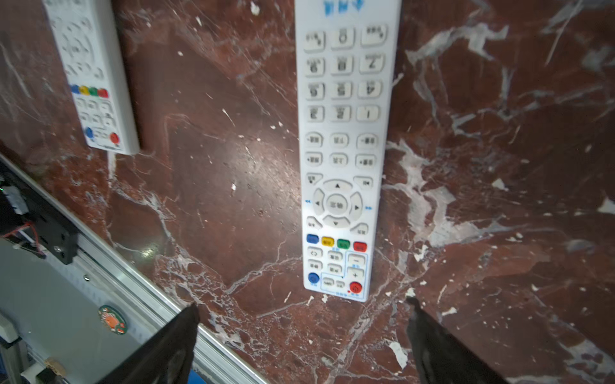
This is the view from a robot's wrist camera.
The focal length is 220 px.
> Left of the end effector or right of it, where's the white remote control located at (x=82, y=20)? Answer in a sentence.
Relative to my fingers, the white remote control located at (x=82, y=20) is on my left.
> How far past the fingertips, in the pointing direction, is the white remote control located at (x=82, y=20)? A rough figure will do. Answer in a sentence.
Looking down the gripper's axis, the fingertips are behind the white remote control located at (x=82, y=20) by 12 centimetres.
